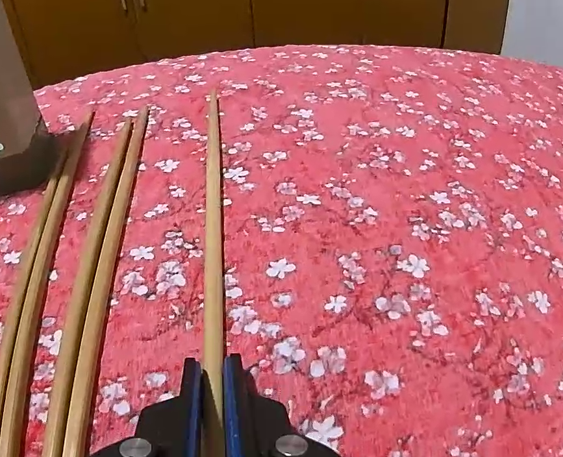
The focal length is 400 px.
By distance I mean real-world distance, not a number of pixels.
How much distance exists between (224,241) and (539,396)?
14.3cm

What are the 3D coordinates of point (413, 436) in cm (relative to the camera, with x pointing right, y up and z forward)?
(4.4, -6.4, 11.0)

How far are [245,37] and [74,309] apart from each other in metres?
1.33

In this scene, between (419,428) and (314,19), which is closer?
(419,428)

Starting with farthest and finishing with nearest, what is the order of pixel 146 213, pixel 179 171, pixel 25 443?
pixel 179 171 → pixel 146 213 → pixel 25 443

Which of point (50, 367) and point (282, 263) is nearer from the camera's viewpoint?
point (50, 367)

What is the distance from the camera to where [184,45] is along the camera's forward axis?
122.6cm

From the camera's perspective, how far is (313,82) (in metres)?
0.28

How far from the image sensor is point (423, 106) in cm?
26.4

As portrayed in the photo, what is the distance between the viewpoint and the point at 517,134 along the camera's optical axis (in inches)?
9.81

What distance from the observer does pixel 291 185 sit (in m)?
0.20

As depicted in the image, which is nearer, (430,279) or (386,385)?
(386,385)

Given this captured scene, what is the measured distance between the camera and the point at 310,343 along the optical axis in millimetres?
133

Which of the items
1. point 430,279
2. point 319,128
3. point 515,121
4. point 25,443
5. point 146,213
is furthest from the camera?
point 515,121

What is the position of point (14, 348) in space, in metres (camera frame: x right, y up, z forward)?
(-0.101, -0.045, 0.124)

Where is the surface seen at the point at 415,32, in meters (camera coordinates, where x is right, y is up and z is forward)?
(0.560, 0.783, 1.405)

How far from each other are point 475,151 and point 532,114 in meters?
0.12

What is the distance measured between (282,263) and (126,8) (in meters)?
1.25

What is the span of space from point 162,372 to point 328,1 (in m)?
1.43

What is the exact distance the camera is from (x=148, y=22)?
44.50 inches

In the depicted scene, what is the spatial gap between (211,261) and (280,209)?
0.143 feet

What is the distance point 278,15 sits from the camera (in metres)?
1.24

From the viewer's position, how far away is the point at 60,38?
1052mm
